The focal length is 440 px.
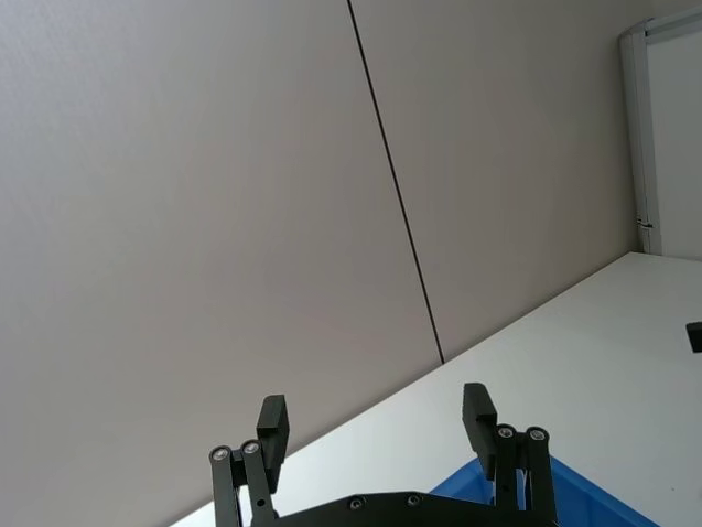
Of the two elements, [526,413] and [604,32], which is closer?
[526,413]

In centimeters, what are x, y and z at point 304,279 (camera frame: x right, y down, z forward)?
(-5.3, 1.8, 49.8)

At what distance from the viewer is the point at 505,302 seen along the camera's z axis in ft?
2.097

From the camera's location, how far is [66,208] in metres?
0.390

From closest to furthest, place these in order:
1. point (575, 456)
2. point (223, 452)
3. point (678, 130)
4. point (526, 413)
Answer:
point (223, 452)
point (575, 456)
point (526, 413)
point (678, 130)

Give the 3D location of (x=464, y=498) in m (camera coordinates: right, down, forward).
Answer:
(0.085, 0.177, 0.326)

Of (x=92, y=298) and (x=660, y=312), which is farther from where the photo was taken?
(x=660, y=312)

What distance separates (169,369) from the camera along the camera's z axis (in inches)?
17.50

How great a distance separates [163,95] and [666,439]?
0.565 m

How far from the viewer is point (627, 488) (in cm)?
36.1

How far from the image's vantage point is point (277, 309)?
1.603ft

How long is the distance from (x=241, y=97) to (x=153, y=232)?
0.162 m

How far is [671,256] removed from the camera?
26.75 inches

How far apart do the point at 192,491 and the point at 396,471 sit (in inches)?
8.71

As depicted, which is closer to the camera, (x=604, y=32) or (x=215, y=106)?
(x=215, y=106)

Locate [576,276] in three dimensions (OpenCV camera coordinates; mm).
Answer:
(364, 20, 694)

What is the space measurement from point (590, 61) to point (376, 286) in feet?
1.528

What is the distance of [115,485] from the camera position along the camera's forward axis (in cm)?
43.5

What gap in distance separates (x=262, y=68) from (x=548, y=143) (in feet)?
1.368

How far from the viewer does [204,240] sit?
17.55 inches

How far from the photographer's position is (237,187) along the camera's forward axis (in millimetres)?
452

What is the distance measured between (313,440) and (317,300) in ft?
0.568

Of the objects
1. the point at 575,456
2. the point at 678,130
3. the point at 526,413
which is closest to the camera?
the point at 575,456
